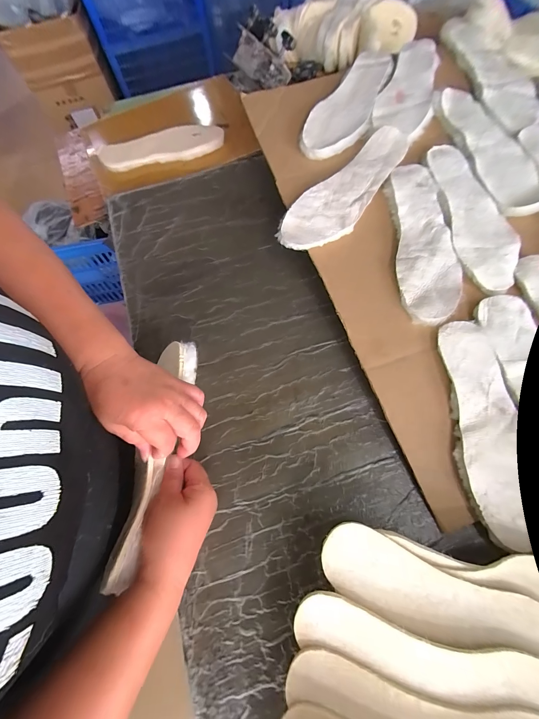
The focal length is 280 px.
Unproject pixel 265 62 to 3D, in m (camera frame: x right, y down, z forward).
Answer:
(-0.010, -0.668, 0.638)

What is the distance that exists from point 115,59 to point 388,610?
2749 millimetres

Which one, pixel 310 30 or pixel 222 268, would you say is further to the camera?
pixel 310 30

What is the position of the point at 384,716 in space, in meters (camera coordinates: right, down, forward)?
(0.095, 0.292, 0.232)

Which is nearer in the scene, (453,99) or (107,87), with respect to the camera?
(453,99)

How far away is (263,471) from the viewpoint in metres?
0.371

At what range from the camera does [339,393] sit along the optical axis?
0.410 m

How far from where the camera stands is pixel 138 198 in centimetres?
57.4

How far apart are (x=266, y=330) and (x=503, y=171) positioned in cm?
47.1

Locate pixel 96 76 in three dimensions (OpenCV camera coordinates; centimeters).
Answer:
(-104.3, -170.6, 171.0)

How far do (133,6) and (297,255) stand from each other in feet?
7.194

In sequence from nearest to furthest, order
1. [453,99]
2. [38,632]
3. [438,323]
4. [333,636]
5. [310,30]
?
[38,632]
[333,636]
[438,323]
[453,99]
[310,30]

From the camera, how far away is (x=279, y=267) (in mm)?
509

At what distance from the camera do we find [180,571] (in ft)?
0.830

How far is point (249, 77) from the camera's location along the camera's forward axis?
2.278 feet

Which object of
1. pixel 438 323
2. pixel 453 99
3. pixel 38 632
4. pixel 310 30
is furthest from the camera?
pixel 310 30

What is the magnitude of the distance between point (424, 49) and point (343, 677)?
946mm

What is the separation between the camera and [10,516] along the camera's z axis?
150 mm

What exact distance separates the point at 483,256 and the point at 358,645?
50.6 centimetres

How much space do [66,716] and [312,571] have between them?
0.231m

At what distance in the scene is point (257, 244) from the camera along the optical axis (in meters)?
0.523

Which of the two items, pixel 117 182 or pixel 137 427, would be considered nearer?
pixel 137 427

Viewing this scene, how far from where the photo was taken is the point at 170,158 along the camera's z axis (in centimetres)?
63.8
